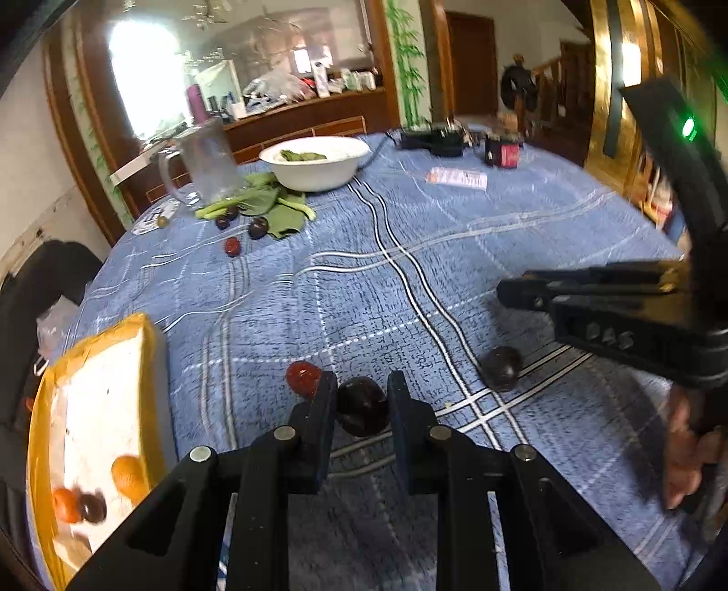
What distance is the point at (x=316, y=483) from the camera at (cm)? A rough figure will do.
approximately 6 cm
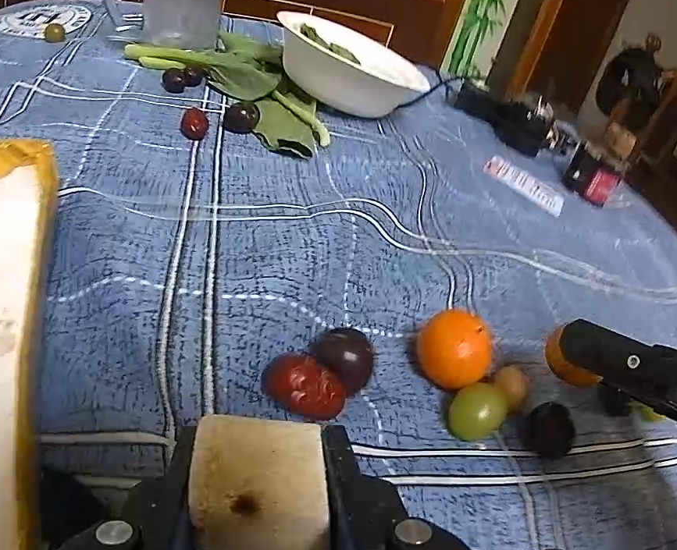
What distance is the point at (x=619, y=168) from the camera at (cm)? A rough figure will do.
approximately 46 cm
